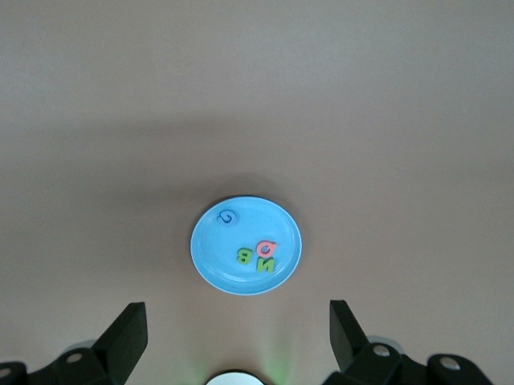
How far the fingers are from the blue plate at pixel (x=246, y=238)?
a) 10.0 inches
b) 16.1 inches
Answer: b)
